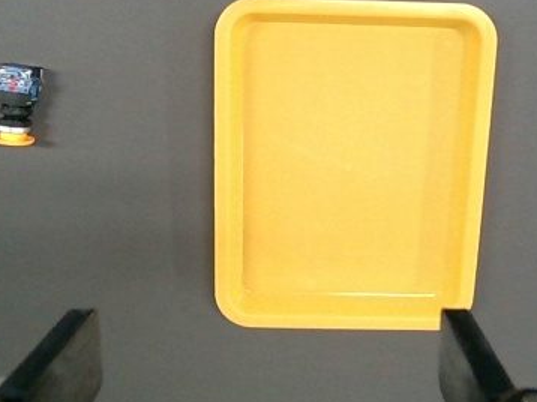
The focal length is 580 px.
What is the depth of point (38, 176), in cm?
59.9
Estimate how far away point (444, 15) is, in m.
0.55
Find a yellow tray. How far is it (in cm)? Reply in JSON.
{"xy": [354, 104], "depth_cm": 58.3}
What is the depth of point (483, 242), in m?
0.61
